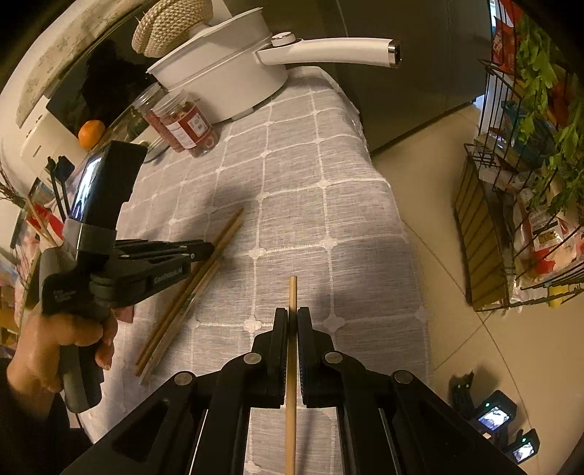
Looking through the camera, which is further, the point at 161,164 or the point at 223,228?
the point at 161,164

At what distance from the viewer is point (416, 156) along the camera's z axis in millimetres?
556

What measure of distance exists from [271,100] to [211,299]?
0.340m

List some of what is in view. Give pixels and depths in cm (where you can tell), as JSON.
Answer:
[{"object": "wire rack", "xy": [511, 183]}, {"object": "white saucepan", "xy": [226, 84], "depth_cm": 26.2}, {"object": "single chopstick", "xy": [293, 292], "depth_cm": 13.4}]

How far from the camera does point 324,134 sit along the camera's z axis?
0.250 m

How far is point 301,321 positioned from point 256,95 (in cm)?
36.4

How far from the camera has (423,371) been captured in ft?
0.430

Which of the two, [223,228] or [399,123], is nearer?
[223,228]

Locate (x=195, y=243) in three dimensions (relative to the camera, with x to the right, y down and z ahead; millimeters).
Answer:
(-97, -13, 207)

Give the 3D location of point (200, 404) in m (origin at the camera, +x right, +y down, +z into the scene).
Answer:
(-0.032, 0.051, 0.060)

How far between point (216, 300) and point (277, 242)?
0.083m

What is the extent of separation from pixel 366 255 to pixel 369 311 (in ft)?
0.156

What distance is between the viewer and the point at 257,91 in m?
0.297

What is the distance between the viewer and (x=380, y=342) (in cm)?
15.1

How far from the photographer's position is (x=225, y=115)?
0.317 m

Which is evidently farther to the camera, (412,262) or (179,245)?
(179,245)

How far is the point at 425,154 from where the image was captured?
0.550 m

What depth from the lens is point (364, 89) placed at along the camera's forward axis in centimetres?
40.2
